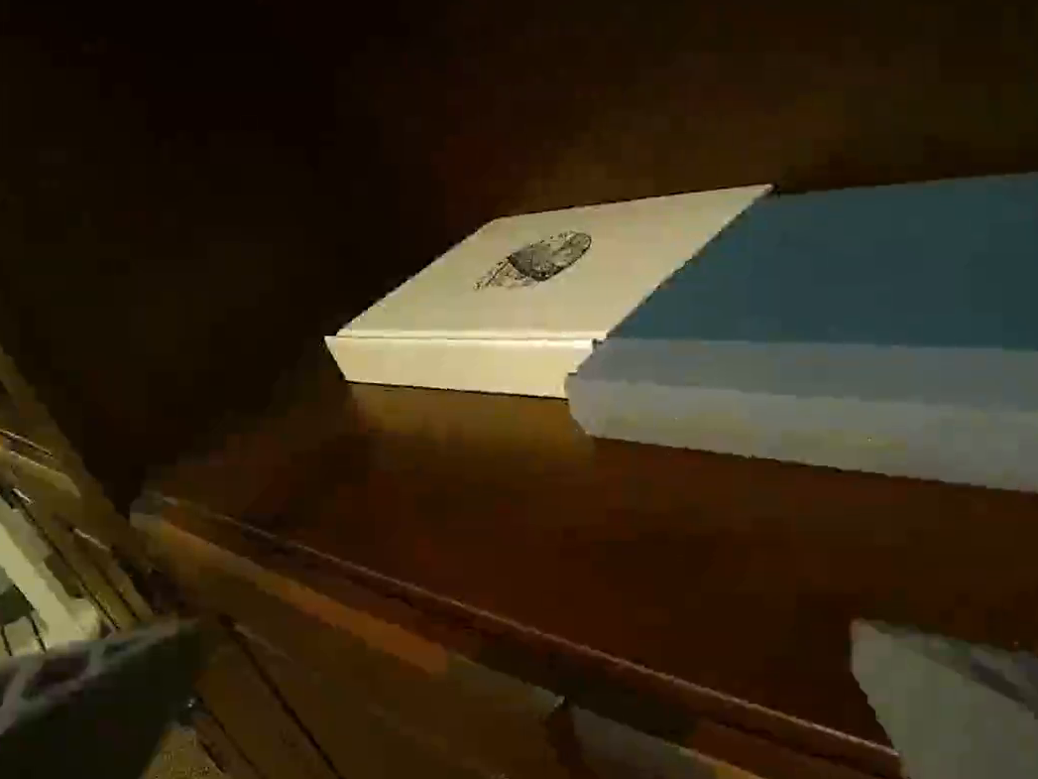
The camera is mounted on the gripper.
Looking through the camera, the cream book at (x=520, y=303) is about 50.4 centimetres away.
